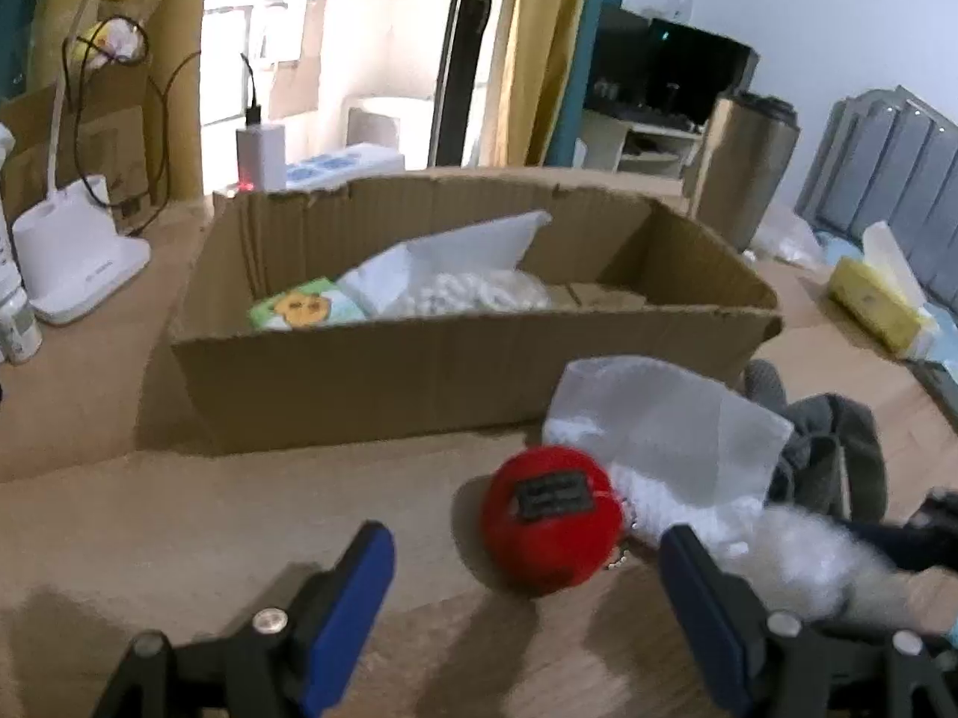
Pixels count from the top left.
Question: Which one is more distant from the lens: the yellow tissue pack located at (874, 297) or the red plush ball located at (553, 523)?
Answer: yellow tissue pack

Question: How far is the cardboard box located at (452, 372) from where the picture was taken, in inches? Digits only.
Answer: 6.3

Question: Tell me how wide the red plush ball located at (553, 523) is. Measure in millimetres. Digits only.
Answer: 48

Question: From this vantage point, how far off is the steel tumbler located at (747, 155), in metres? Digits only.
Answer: 0.331

